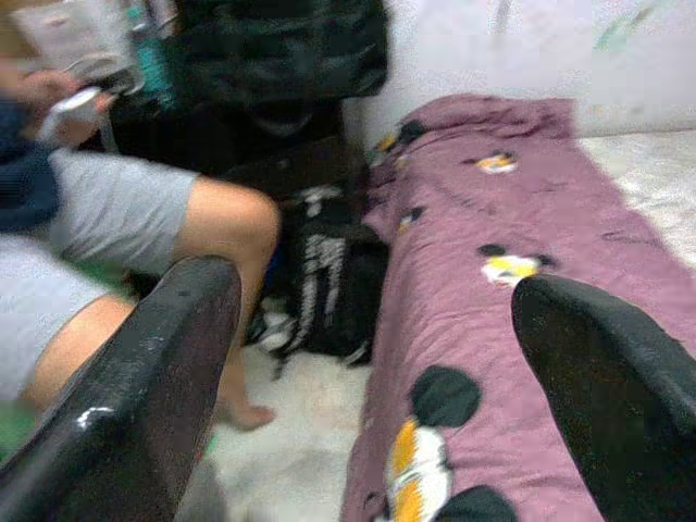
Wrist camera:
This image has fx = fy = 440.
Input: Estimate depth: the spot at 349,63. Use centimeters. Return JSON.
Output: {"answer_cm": 91.8}
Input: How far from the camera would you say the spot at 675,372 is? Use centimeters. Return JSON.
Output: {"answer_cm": 6.0}
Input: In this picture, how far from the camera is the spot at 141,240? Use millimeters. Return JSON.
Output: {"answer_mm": 713}
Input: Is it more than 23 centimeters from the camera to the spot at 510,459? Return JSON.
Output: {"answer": true}
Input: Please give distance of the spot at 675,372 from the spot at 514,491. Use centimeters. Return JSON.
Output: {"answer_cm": 44.2}
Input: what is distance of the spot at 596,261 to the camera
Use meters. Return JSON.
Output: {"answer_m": 0.734}
